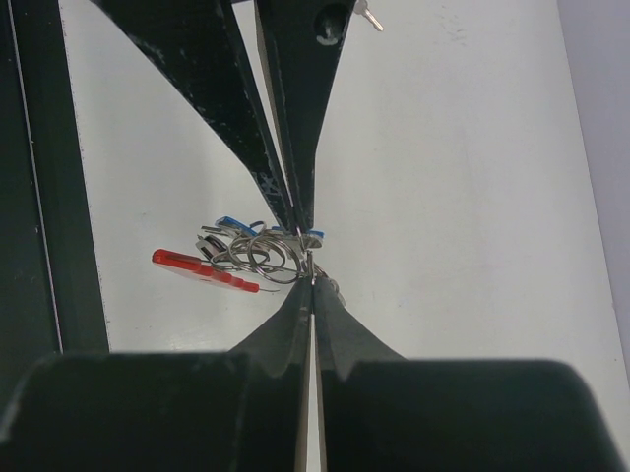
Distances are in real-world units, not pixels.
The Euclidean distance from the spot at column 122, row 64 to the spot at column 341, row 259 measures 28.5 cm.
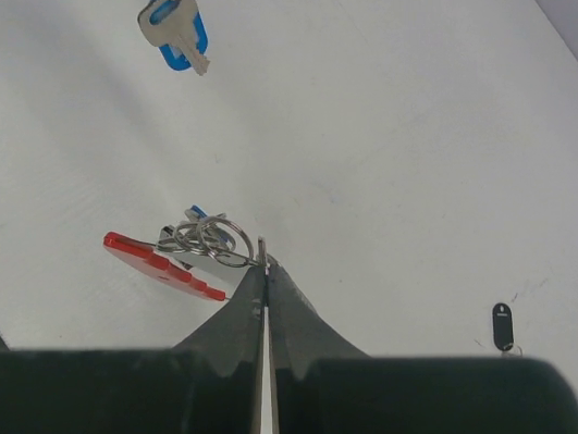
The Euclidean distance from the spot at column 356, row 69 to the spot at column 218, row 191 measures 20.4 cm.
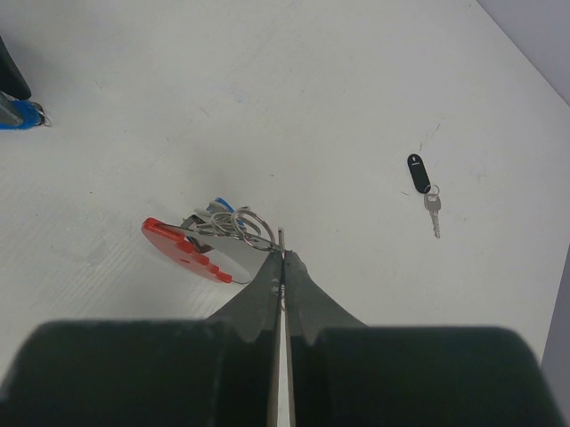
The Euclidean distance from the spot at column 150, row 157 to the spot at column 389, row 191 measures 24.8 cm.
